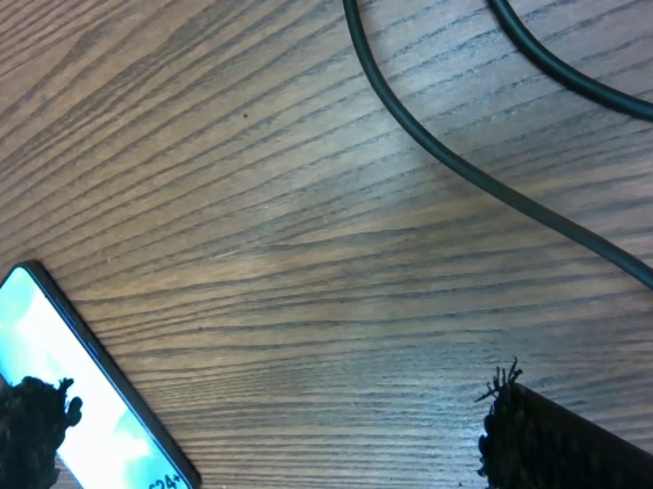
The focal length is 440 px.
### To center the gripper on the phone, go left or right?
Left

### Distance from the jaw tips to the phone along the approach axis?
About 9.8 centimetres

